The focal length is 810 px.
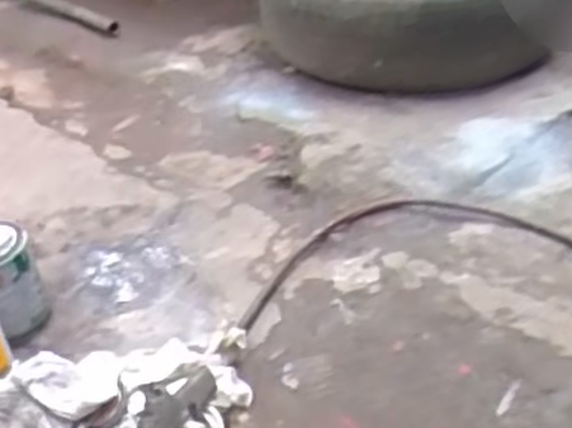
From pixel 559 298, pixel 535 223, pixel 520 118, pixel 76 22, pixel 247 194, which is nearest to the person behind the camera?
pixel 559 298

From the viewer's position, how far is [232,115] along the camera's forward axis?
147.4 centimetres

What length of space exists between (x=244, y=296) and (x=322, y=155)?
0.963 ft

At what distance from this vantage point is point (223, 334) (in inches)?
36.34

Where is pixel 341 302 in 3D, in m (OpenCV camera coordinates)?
(0.070, 0.111, 1.019)

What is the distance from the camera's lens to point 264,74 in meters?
1.541

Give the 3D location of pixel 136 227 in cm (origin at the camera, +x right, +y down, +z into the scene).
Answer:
(-22.5, 2.0, 121.2)

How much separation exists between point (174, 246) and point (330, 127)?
36.1 centimetres

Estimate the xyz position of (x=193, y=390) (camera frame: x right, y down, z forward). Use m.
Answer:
(-0.100, 0.190, 0.866)

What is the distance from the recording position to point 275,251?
111.7 cm

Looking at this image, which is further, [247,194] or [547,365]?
[247,194]

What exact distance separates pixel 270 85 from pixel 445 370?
74.4 centimetres

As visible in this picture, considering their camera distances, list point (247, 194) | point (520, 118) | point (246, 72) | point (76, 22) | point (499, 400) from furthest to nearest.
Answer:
point (76, 22)
point (246, 72)
point (520, 118)
point (247, 194)
point (499, 400)

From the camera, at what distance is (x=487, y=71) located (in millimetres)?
1543

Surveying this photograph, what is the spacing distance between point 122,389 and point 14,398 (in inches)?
4.57

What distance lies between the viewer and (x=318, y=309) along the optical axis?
39.89 inches

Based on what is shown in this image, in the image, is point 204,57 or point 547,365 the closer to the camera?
point 547,365

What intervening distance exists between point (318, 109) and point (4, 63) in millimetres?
777

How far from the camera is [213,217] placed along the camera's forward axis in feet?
3.957

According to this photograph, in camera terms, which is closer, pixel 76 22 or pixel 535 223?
pixel 535 223

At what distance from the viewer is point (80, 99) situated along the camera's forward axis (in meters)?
1.573

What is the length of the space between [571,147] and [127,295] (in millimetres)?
715

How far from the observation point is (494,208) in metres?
1.155
